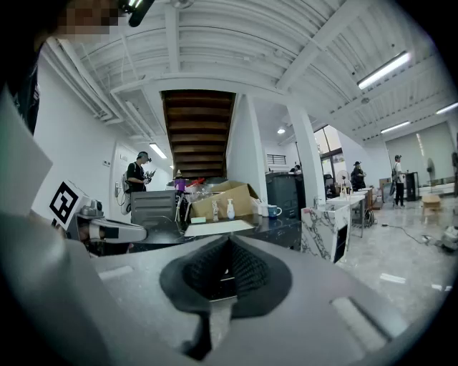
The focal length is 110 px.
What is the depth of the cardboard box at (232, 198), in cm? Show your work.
True span ≈ 63.1 cm
Edge pixels: (192, 204), (256, 195)
Span in pixels = √((256 − 192)² + (204 − 195)²) = 65 px
Depth = focal length × true span ÷ span in pixels = 110 × 63.1 ÷ 65 = 106.8 cm
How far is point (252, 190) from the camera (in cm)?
103.7
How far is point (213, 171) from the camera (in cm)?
298.8
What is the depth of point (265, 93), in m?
1.480
